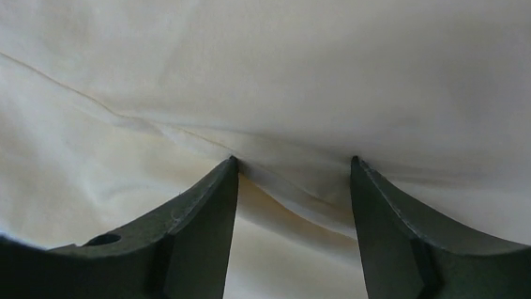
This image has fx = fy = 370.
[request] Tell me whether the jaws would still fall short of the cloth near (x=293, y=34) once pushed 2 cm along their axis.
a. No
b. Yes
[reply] b.
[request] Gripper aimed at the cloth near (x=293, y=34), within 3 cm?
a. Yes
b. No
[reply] b.
